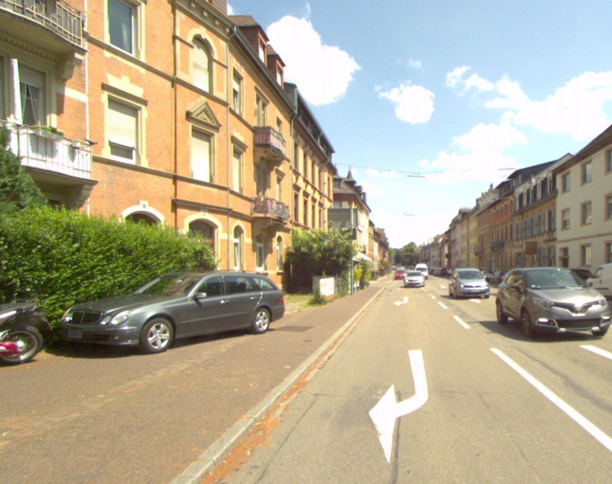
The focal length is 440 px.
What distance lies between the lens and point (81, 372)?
764 cm

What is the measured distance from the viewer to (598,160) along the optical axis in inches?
1050

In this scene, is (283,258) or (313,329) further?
(283,258)

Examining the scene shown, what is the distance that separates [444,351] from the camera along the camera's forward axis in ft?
27.3

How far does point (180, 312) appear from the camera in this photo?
8703 mm

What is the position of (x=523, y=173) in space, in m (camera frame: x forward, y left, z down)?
(49.10, -26.55, -8.44)

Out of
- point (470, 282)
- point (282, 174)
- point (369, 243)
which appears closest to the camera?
point (470, 282)

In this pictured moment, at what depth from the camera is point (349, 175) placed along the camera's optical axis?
58.8 m

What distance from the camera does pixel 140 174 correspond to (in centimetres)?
1547

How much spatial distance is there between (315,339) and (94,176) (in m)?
8.28

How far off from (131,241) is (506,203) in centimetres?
5216

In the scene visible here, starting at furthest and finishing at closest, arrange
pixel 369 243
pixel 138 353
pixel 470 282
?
pixel 369 243
pixel 470 282
pixel 138 353

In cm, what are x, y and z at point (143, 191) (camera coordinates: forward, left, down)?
(1555, 491, -154)

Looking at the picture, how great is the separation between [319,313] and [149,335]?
9.04 metres

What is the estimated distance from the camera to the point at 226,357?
8.42 meters

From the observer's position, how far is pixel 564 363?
6637 millimetres

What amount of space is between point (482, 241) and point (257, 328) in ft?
218

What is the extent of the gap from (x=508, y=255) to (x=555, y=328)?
4769cm

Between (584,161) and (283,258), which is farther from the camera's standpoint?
(584,161)

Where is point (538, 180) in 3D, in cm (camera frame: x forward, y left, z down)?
(3922, -2276, -608)

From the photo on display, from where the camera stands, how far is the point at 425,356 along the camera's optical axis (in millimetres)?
7785

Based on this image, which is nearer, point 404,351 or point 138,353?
point 138,353

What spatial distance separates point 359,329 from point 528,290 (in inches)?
196
